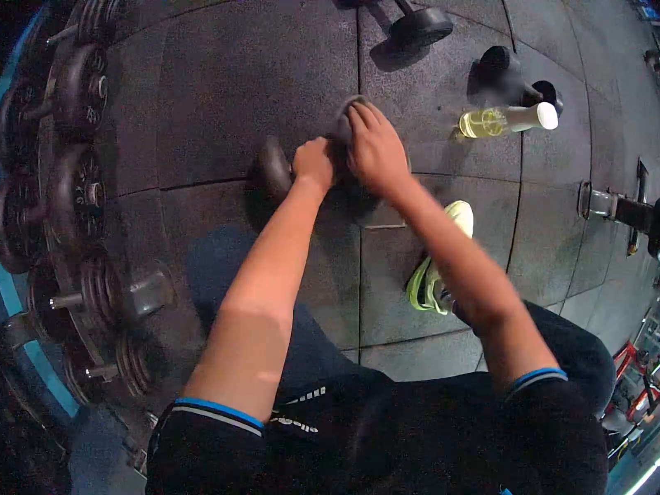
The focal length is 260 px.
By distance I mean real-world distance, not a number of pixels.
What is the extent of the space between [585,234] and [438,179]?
81.9 centimetres

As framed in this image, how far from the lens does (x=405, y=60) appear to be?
474 mm

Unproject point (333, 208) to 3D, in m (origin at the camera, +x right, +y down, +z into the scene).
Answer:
(0.008, -0.092, 0.599)

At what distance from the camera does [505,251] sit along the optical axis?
65.8cm

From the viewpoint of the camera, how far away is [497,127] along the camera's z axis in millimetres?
458

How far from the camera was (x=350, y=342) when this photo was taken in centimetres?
70.2

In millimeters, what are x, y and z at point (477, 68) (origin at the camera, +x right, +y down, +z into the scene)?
(385, -488, 472)

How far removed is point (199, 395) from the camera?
0.17m

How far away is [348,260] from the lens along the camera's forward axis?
24.87 inches

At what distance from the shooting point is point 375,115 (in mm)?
368

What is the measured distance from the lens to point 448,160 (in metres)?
0.56

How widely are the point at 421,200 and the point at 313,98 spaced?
1.131 ft

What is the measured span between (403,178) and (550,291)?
93.1 centimetres

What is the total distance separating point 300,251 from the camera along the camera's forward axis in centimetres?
33.4

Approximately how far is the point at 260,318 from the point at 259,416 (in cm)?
9.4

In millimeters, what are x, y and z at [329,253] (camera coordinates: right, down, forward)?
(-2, 15, 621)

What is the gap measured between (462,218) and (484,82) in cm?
39.0

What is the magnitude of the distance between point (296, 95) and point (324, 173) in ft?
0.70
